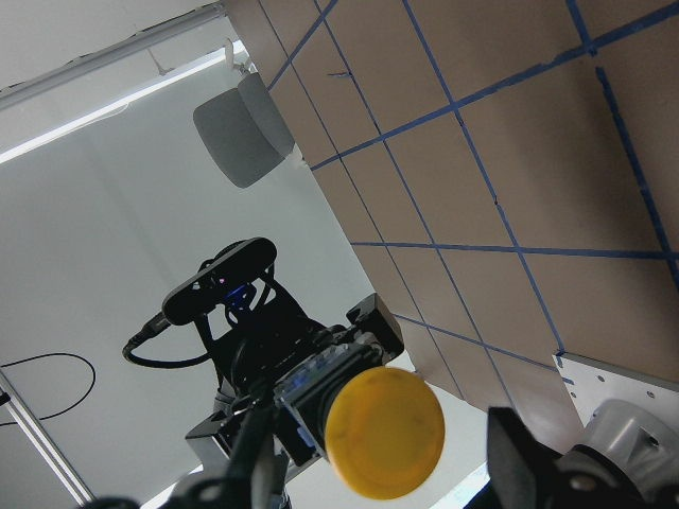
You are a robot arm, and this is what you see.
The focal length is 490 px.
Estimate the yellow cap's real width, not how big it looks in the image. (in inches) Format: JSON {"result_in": 1.6}
